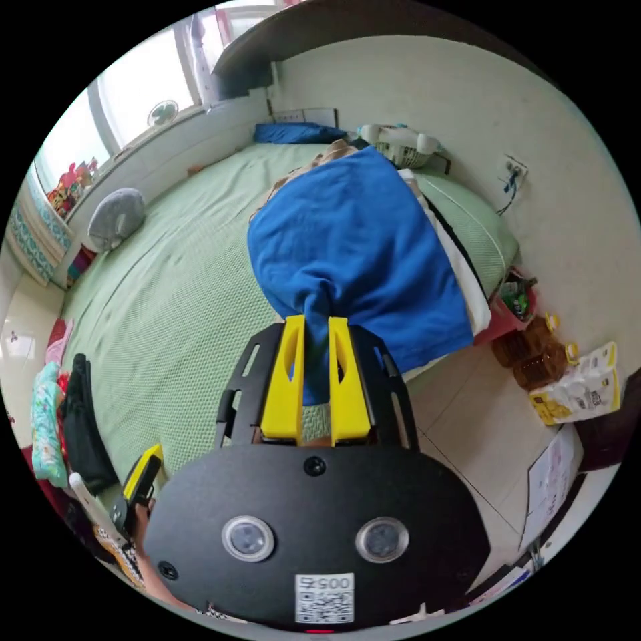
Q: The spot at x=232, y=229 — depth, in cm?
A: Depth: 39.1 cm.
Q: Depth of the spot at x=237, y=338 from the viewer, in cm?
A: That's 27.5 cm.
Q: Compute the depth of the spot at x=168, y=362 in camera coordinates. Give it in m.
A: Looks like 0.274 m.
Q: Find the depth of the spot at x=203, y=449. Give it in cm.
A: Roughly 21.1 cm from the viewpoint.
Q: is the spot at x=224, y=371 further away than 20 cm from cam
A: Yes
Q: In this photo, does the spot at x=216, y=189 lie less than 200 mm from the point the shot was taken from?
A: No
